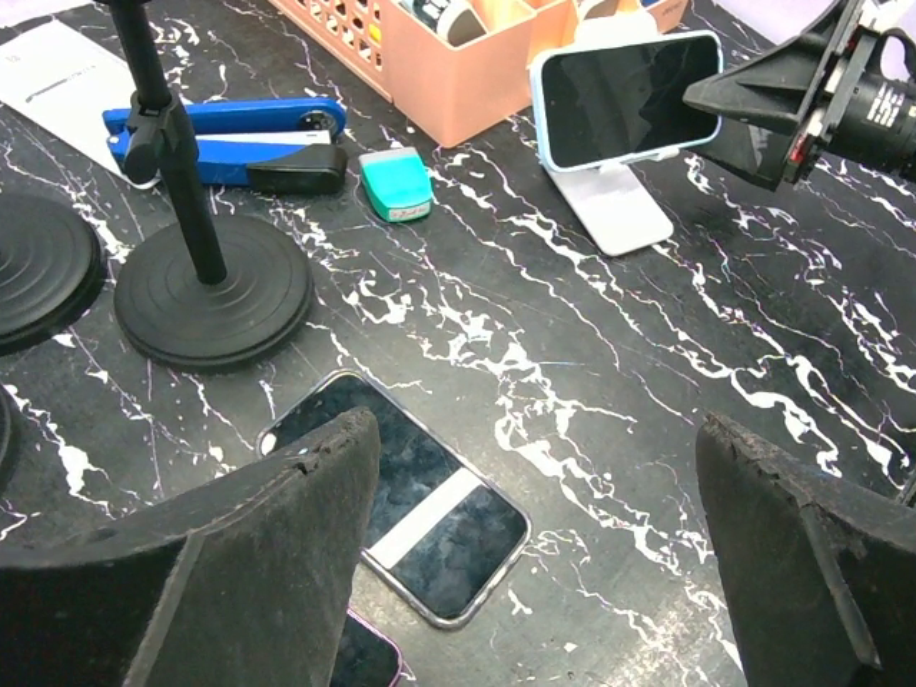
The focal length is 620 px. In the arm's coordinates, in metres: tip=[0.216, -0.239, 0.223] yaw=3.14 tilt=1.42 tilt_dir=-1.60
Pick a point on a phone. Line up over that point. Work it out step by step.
Phone: at (613, 115)
Going straight down, the gripper lands at: (460, 583)
Offset right in the picture ≈ 0.075 m
Offset up in the picture ≈ 0.285 m
Picture right, in the arm's axes = (cos(yaw), sin(yaw)) = (cos(3.14), sin(3.14)) = (-1.000, 0.002)
Picture up, in the arm's axes = (-sin(yaw), cos(yaw)) = (-0.002, -1.000)
Move = offset right · picture right + offset up · picture up = 0.075 · (-1.000, 0.002) + 0.285 · (-0.002, -1.000) = (-0.076, -0.285) m
Goal = tip + move = (0.216, -0.239) + (-0.076, -0.285) = (0.140, -0.524) m
Length of the move = √((-0.076)² + (-0.285)²) = 0.295 m
Lined up already (within 0.02 m)? 0.295 ≥ 0.02, so no
